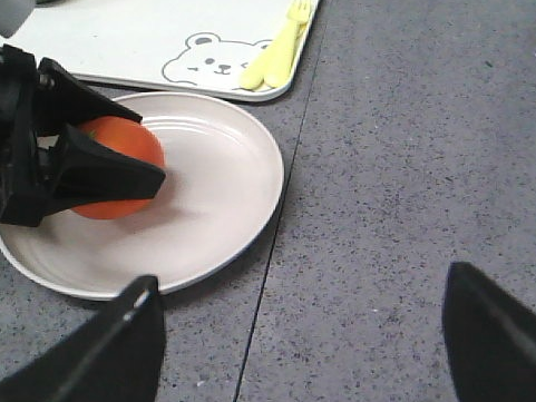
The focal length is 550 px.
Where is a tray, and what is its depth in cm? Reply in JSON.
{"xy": [175, 25], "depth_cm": 58.8}
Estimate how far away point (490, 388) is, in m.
0.09
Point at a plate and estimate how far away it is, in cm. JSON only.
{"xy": [217, 197], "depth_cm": 40.7}
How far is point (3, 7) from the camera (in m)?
0.28
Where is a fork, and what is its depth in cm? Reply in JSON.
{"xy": [276, 75], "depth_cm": 50.7}
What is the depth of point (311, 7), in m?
0.60
